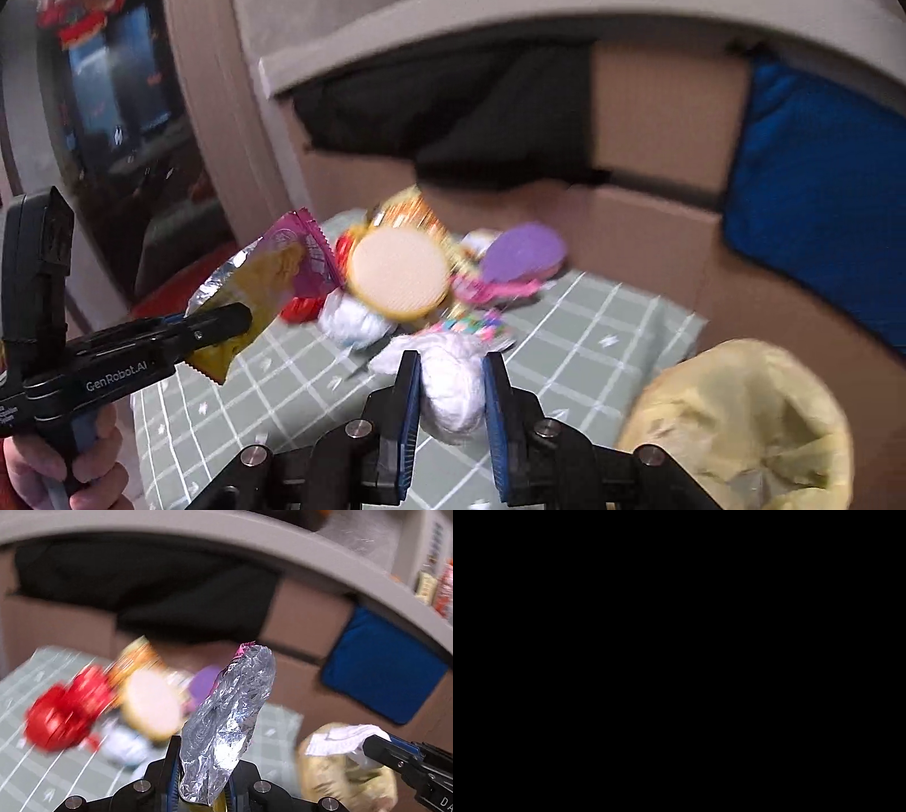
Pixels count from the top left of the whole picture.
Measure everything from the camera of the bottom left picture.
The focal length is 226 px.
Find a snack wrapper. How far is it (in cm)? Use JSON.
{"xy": [226, 729], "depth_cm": 9.6}
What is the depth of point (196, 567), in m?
0.356
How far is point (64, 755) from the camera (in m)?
0.269
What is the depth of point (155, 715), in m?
0.287
